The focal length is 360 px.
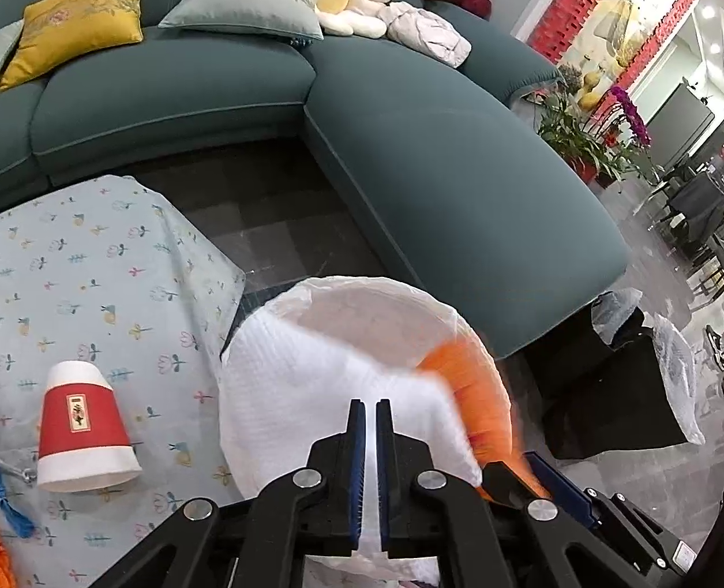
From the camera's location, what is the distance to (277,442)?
197 mm

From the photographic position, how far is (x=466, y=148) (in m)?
0.67

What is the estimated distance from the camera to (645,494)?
878mm

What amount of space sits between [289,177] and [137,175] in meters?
0.48

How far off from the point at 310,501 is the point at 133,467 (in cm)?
19.1

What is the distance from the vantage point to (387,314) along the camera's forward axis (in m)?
0.35

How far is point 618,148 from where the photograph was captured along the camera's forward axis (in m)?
1.91

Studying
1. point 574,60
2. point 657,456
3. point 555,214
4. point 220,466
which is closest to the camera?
point 220,466

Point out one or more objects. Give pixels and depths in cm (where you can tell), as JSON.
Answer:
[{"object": "teal sofa", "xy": [427, 172], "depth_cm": 59.4}, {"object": "white paper towel", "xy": [301, 393]}, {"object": "floral tablecloth", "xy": [52, 287]}, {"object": "red-and-white paper cup", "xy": [81, 426], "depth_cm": 16.6}]

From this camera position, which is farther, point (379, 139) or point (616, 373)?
point (616, 373)

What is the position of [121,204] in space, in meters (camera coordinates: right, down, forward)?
(-0.260, -0.101, 0.313)

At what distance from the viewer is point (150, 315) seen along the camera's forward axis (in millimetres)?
262

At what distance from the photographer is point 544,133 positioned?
4.731 ft

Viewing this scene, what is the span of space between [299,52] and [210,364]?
92.3cm

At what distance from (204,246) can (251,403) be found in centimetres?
29.8

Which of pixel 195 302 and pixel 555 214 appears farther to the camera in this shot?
pixel 555 214

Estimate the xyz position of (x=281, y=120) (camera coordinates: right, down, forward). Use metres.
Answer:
(-0.204, -0.443, 0.813)

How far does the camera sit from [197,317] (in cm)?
29.4
